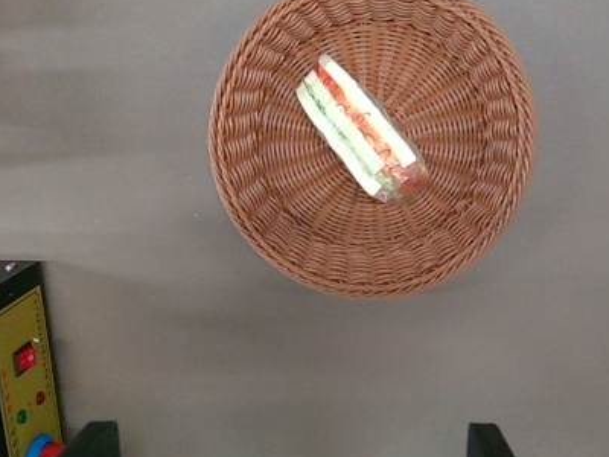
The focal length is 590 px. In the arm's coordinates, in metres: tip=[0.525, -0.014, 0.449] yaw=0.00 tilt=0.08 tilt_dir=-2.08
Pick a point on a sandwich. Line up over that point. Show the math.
Sandwich: pixel (361, 150)
Spot straight below the gripper: (344, 191)
Error right in the picture ~ 0.016 m
Error up in the picture ~ 0.049 m
Picture right, in the arm's axes = (cos(yaw), sin(yaw)) = (cos(0.00), sin(0.00)) = (1.000, 0.000)
Picture up, in the arm's axes = (-sin(yaw), cos(yaw)) = (0.000, 1.000)
Move = error right * picture right + error up * picture up = 0.016 * (1.000, 0.000) + 0.049 * (0.000, 1.000) = (0.016, 0.049) m
Target = tip + move = (0.525, -0.014) + (0.016, 0.049) = (0.541, 0.035) m
Distance to move = sqrt(0.016**2 + 0.049**2) = 0.052 m
Lined up to begin with (within 0.02 m)? 0.052 >= 0.02, so no
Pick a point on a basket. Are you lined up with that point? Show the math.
Basket: pixel (262, 52)
Spot straight below the gripper: (344, 191)
Error right in the picture ~ -0.073 m
Error up in the picture ~ 0.130 m
Picture right, in the arm's axes = (cos(yaw), sin(yaw)) = (cos(0.00), sin(0.00)) = (1.000, 0.000)
Picture up, in the arm's axes = (-sin(yaw), cos(yaw)) = (0.000, 1.000)
Move = error right * picture right + error up * picture up = -0.073 * (1.000, 0.000) + 0.130 * (0.000, 1.000) = (-0.073, 0.130) m
Target = tip + move = (0.525, -0.014) + (-0.073, 0.130) = (0.452, 0.116) m
Distance to move = sqrt((-0.073)**2 + 0.130**2) = 0.149 m
Lined up (within 0.02 m)? 0.149 >= 0.02, so no
